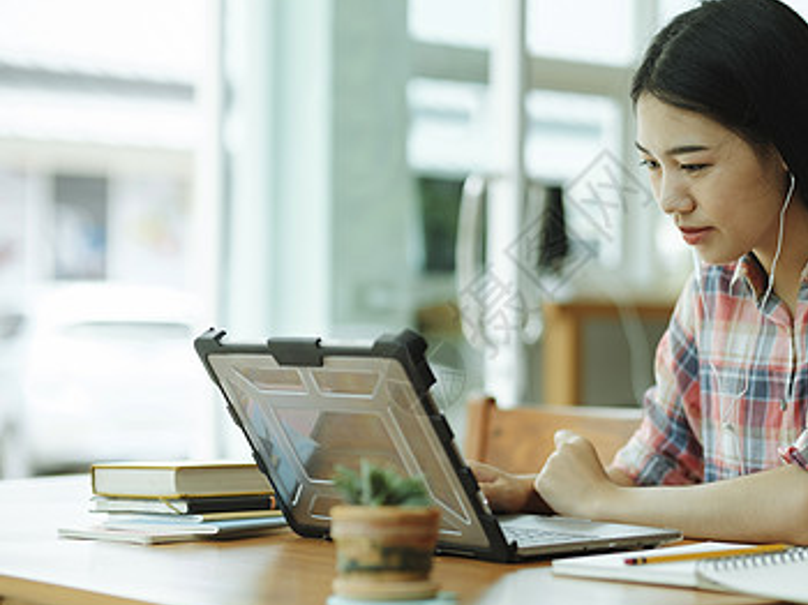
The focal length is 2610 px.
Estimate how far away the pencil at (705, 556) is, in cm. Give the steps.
Opposite edges: (624, 562), (786, 547)
Physical size parallel to the image plane ≈ 15.5 cm
Apparent size = √((786 - 624)² + (562 - 547)²) = 163 px
Depth = focal length · physical size / apparent size = 2610 · 15.5 / 163 = 248.2 cm
